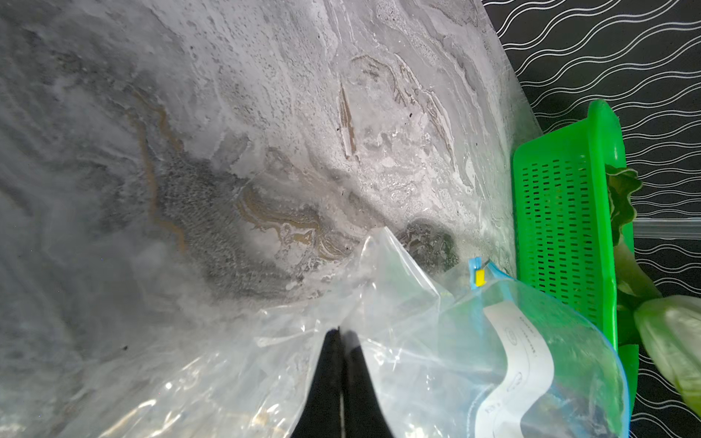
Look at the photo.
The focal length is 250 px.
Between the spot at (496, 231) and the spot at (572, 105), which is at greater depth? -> spot at (572, 105)
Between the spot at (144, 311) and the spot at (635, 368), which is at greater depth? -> spot at (635, 368)
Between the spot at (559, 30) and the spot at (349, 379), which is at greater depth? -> spot at (559, 30)
